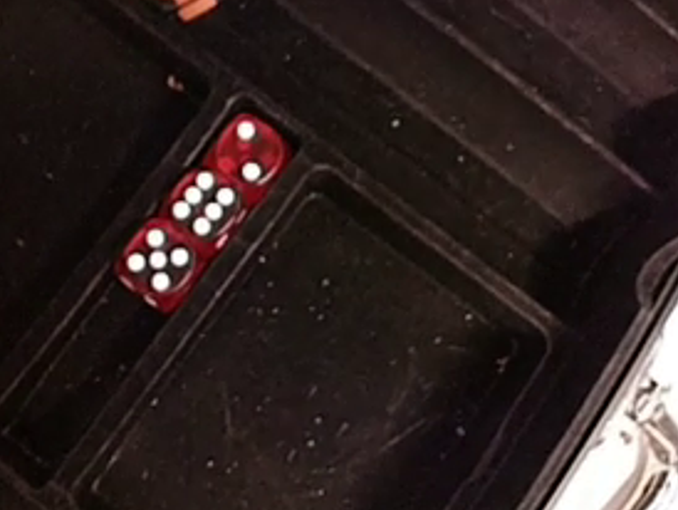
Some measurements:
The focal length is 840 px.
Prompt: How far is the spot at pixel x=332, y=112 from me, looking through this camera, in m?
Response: Depth: 0.21 metres.

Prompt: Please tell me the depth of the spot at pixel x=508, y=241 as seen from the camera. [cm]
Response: 21 centimetres or so.

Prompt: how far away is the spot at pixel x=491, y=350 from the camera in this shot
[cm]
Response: Its depth is about 21 centimetres.

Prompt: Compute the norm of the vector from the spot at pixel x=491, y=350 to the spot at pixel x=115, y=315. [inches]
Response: Roughly 4 inches in a straight line.

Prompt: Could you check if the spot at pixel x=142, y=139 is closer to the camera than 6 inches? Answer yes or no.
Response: no

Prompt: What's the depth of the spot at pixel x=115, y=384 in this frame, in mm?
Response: 184 millimetres.

